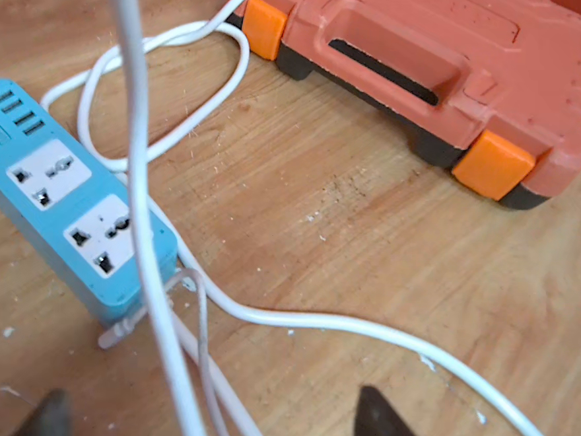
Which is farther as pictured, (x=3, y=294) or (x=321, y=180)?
(x=321, y=180)

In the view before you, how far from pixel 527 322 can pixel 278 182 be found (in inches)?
6.45

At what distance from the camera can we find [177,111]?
31.1 centimetres

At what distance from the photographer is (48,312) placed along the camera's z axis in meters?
0.22

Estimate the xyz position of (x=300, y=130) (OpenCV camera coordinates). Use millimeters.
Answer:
(5, -62, 333)

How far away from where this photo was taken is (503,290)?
0.31 meters

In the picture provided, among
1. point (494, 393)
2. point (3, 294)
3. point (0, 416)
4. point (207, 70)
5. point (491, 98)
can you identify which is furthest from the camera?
point (207, 70)

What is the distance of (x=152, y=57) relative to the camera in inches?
13.05

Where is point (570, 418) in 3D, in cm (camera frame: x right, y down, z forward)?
(14.0, 9.5, 27.8)

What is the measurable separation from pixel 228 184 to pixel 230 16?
5.65 inches

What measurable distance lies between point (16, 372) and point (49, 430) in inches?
5.85

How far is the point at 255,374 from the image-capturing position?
0.24 metres

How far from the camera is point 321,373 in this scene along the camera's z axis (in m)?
0.25

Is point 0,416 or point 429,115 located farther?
point 429,115

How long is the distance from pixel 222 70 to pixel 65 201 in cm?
17.7

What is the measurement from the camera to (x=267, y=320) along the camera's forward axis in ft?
0.81

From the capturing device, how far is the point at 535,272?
0.32 metres
